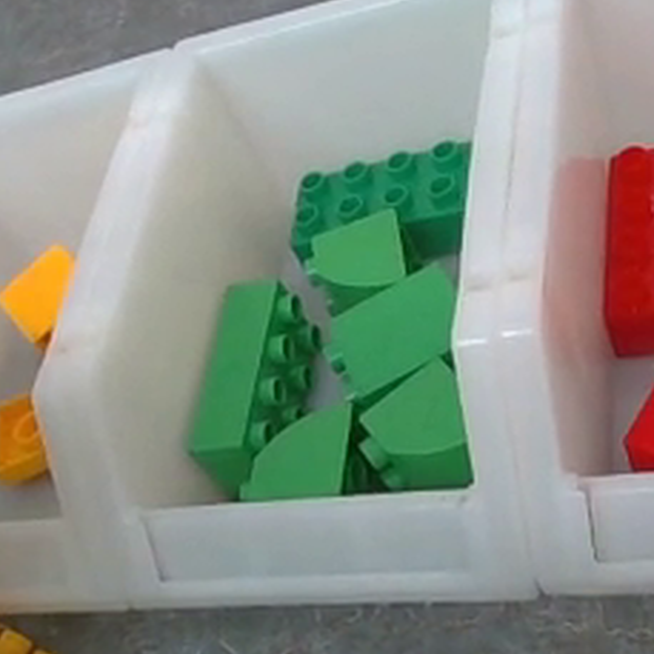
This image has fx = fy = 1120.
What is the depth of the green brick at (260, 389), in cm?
35.9
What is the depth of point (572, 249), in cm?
28.0
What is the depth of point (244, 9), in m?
0.512
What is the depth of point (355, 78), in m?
0.351
